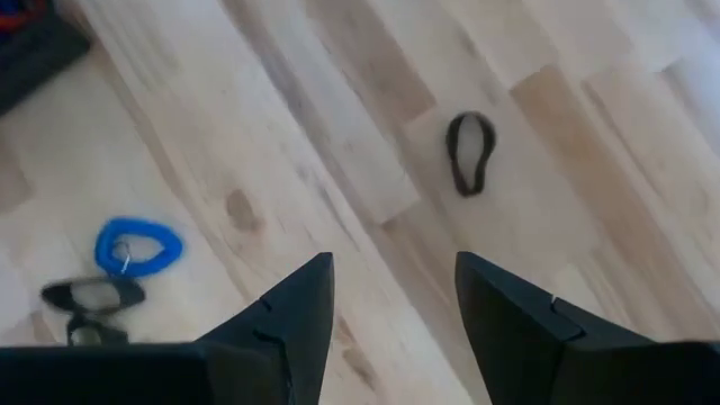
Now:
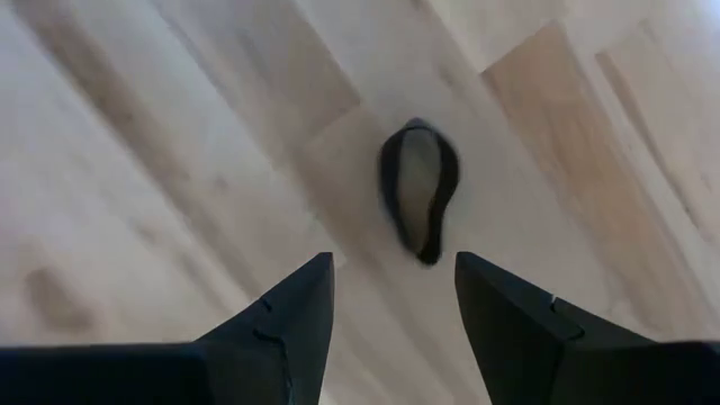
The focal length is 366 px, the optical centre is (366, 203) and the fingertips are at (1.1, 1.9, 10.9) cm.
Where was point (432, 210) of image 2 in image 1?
[478, 165]
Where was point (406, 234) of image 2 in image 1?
[460, 178]
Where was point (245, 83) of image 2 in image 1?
[370, 90]
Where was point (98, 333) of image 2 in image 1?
[265, 234]
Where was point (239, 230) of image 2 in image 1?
[357, 174]
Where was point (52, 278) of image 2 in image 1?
[244, 196]
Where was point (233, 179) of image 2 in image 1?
[356, 144]
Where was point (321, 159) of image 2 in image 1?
[410, 137]
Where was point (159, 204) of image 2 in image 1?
[311, 155]
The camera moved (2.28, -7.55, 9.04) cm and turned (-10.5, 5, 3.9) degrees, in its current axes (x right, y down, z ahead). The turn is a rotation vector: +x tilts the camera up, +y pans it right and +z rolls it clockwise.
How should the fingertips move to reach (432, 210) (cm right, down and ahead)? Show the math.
In image 1: (478, 165)
Lens distortion: small
Corrected for the turn = (478, 165) rotated by (10.5, -5, -3.9) degrees = (442, 90)
Shift in y = 90 - 210 = -120 px
Pixels from centre = 90 - 203 = -113 px
Depth = (focal length * move down - pixels from centre * move ahead) / shift = (366 * (-7.55) - (-113) * 9.04) / (-120) = (-2763.3 - (-1021.52)) / (-120) = -1741.78 / (-120) = 14.5 cm
Right of the camera = (x - centre x) * depth / focal length = (432 - 366) * 14.5 / 366 = 2.6 cm
Down from the camera = (y - centre y) * depth / focal length = (210 - 203) * 14.5 / 366 = 0.3 cm
From the fingertips = (right, down, depth) - fingertips = (2.6, 0.3, 14.5) - (1.1, 1.9, 10.9) = (1.5, -1.6, 3.6) cm
Would closing now pinch that exact spot? no
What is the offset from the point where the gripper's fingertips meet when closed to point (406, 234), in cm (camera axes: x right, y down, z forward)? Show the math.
In image 1: (460, 178)
Lens distortion: small
Corrected for the turn = (460, 178) rotated by (10.5, -5, -3.9) degrees = (425, 105)
Shift in y = 105 - 234 = -129 px
Pixels from centre = 105 - 203 = -98 px
Depth = (focal length * move down - pixels from centre * move ahead) / shift = (366 * (-7.55) - (-98) * 9.04) / (-129) = (-2763.3 - (-885.92)) / (-129) = -1877.38 / (-129) = 14.6 cm
Right of the camera = (x - centre x) * depth / focal length = (406 - 366) * 14.6 / 366 = 1.6 cm
Down from the camera = (y - centre y) * depth / focal length = (234 - 203) * 14.6 / 366 = 1.2 cm
From the fingertips = (right, down, depth) - fingertips = (1.6, 1.2, 14.6) - (1.1, 1.9, 10.9) = (0.5, -0.7, 3.7) cm
Would closing now pinch that exact spot? no
